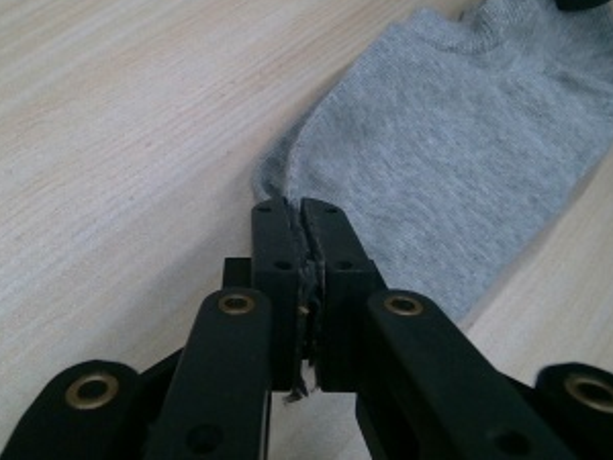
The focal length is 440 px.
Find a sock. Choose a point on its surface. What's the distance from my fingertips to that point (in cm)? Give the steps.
Where the fingertips would meet: pixel (297, 240), depth ≈ 11.2 cm
Sock: pixel (454, 138), depth ≈ 14.3 cm
Forward = object depth - fingertip depth = 14.3 - 11.2 = 3.1 cm
Right of the fingertips ≈ 5.4 cm
Down from the fingertips ≈ -3.1 cm
Straight-line distance = √(forward² + right² + down²) = √(3.1² + 5.4² + (-3.1)²) = 7.0 cm
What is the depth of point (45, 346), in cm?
11.1
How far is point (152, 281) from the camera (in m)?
0.12
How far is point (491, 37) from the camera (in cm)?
16.4
